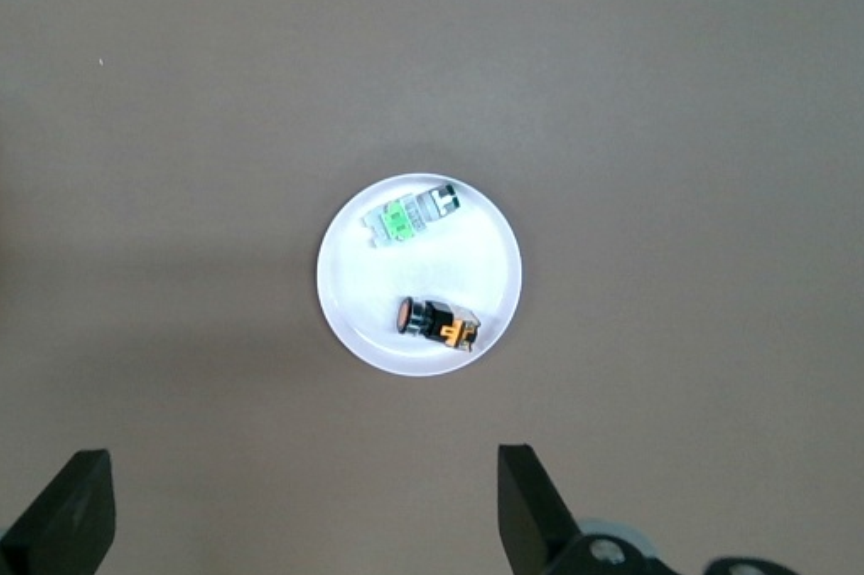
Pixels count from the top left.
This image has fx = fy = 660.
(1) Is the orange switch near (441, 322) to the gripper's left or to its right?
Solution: Right
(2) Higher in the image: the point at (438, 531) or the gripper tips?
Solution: The gripper tips
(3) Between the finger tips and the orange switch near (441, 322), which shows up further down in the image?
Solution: The finger tips
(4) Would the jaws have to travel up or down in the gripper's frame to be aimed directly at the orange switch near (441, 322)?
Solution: Down
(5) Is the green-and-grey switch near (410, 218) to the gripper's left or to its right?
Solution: Right
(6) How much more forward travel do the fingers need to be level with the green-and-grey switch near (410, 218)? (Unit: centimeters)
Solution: Around 41.3 cm
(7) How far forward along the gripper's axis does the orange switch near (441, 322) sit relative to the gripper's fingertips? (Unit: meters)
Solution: Around 0.403 m
